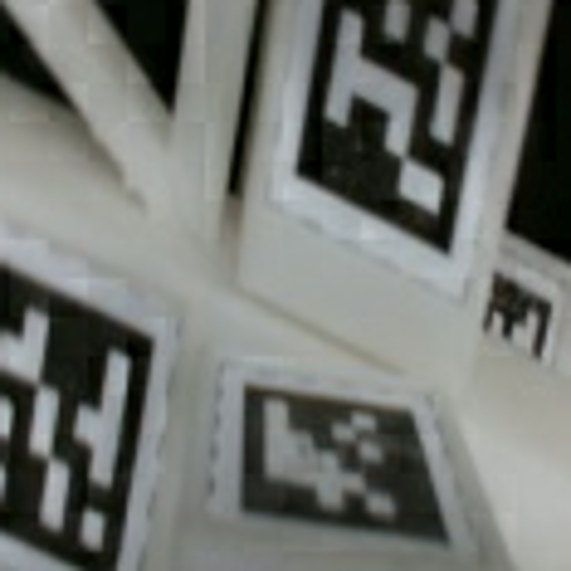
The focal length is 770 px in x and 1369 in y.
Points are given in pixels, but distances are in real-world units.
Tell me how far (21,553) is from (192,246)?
0.030 m

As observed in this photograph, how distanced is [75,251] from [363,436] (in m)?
0.037

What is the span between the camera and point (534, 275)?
169mm

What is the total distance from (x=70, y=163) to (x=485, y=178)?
5.2 centimetres

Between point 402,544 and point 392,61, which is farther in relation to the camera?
point 392,61

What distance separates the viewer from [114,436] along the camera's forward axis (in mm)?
95

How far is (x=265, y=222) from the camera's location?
92 mm

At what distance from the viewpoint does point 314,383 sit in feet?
0.295

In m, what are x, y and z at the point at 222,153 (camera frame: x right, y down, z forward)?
(-0.008, -0.009, 0.098)

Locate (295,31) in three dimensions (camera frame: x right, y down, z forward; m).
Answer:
(0.001, -0.016, 0.089)

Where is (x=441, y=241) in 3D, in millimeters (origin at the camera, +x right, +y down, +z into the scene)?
(19, -3, 93)

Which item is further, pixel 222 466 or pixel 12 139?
pixel 12 139

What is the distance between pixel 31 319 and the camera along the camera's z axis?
3.66 inches

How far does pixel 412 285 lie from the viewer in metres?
0.093

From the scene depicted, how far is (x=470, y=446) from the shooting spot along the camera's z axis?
0.318ft

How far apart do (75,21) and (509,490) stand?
6.4cm

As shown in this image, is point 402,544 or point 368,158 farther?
point 368,158

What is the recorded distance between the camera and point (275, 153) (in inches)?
3.58

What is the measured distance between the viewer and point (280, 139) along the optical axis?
9.1 centimetres

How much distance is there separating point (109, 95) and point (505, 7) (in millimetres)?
48
